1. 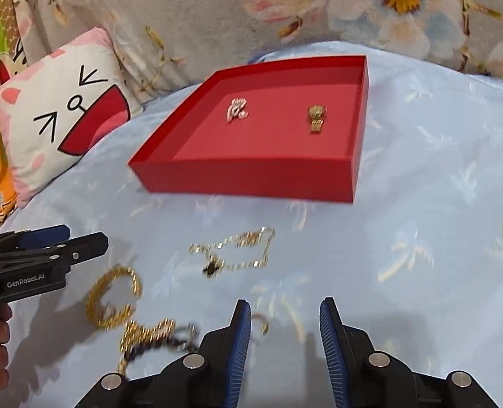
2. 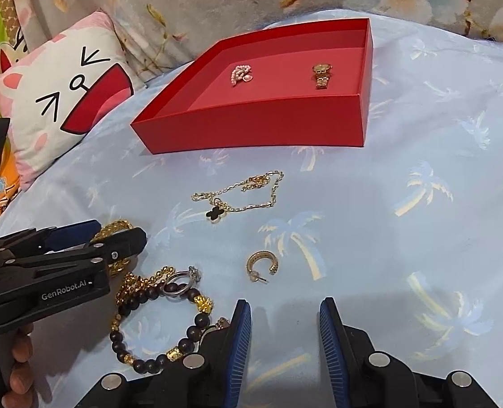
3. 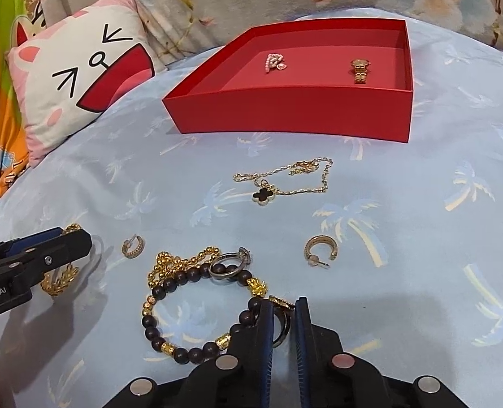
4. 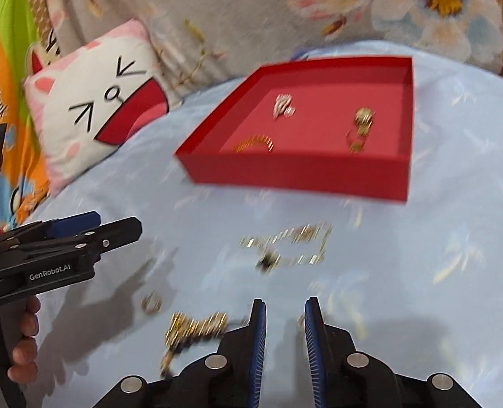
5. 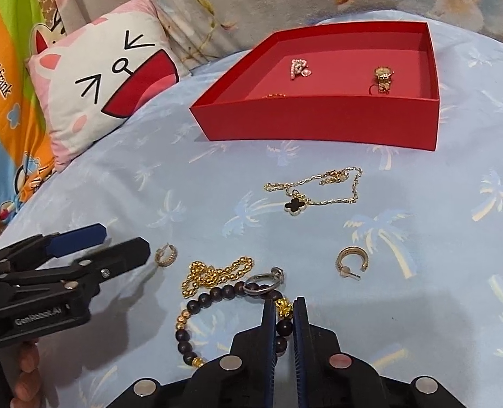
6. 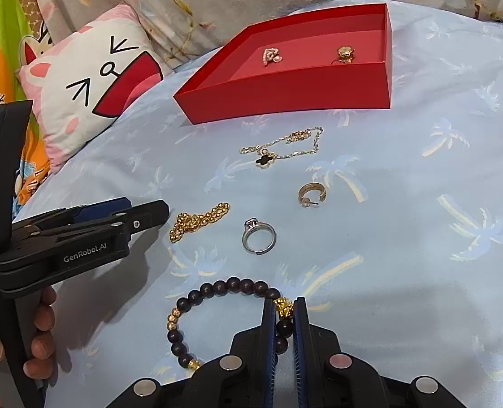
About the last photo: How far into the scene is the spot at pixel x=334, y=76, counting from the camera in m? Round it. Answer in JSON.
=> {"result_m": 0.22}
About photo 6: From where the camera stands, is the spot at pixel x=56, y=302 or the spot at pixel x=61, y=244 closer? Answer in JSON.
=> {"result": "spot at pixel x=61, y=244"}
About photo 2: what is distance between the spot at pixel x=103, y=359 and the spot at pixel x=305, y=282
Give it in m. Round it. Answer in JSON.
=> {"result_m": 0.13}
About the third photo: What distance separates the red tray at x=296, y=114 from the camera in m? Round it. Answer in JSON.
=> {"result_m": 0.23}
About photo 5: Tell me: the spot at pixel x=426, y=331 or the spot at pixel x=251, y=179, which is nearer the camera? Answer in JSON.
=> {"result": "spot at pixel x=426, y=331"}
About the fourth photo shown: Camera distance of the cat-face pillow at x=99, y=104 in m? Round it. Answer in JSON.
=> {"result_m": 0.51}
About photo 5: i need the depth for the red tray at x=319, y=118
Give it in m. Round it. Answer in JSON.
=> {"result_m": 0.22}
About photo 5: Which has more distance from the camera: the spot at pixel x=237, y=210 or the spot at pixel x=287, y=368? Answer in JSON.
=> {"result": "spot at pixel x=237, y=210"}
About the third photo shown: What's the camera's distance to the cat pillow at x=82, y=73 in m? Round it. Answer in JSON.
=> {"result_m": 0.46}
